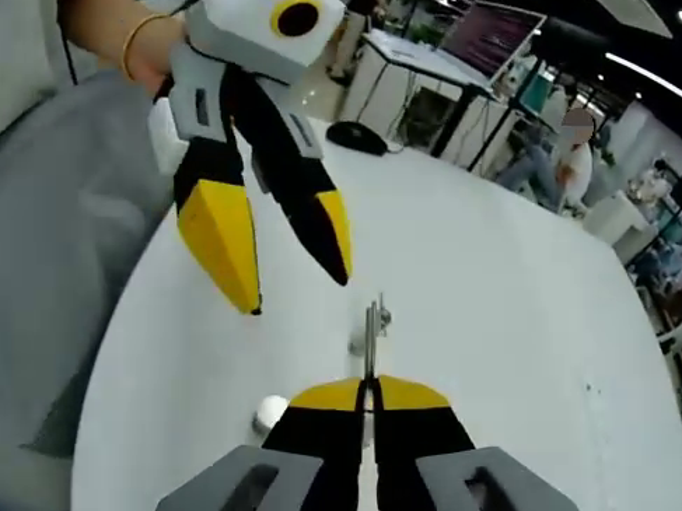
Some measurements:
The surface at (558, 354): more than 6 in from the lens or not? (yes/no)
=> Yes
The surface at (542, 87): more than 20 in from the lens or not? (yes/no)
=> Yes
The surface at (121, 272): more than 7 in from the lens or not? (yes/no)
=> Yes
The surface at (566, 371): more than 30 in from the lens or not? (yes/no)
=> No
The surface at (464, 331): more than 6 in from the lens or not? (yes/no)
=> Yes
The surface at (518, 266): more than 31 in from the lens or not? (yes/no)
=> No
